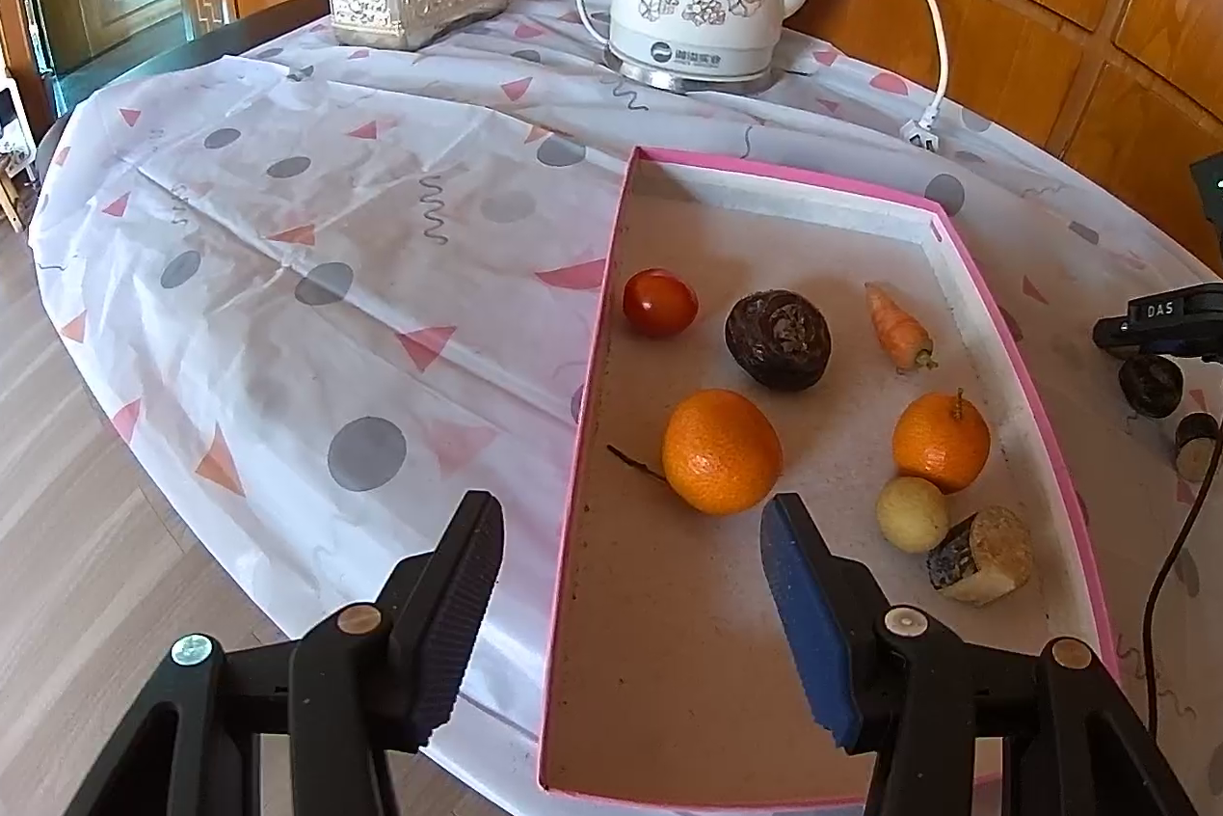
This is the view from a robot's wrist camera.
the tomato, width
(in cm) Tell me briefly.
3.0 centimetres or so.
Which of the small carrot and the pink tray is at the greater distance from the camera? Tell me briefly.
the small carrot
